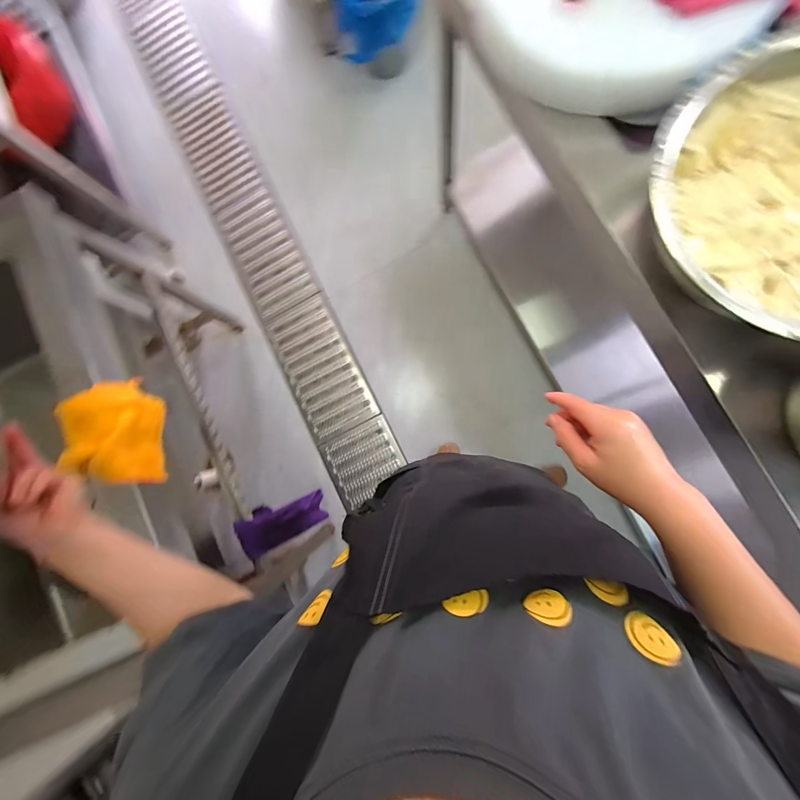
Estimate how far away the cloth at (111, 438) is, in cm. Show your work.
Endpoints: (54, 413), (166, 413)
True span: about 21.0 cm
Span in pixels = 166 - 54 = 112 px
Focal length: about 350 px
Distance = focal length * true span / span in pixels = 350 * 21.0 / 112 = 65.6 cm
